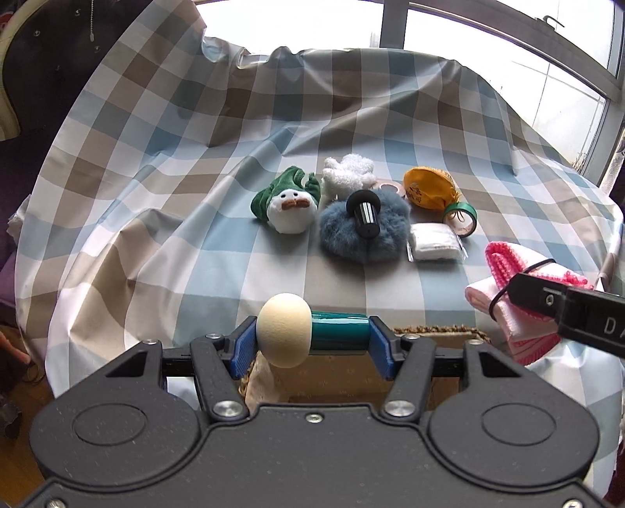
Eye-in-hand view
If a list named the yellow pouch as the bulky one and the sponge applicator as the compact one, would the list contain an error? no
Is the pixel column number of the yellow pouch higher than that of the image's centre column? yes
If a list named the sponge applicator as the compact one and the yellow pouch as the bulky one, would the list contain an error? no
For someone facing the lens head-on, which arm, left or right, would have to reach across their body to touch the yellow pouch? right
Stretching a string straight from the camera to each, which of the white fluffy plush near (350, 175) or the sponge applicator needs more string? the white fluffy plush
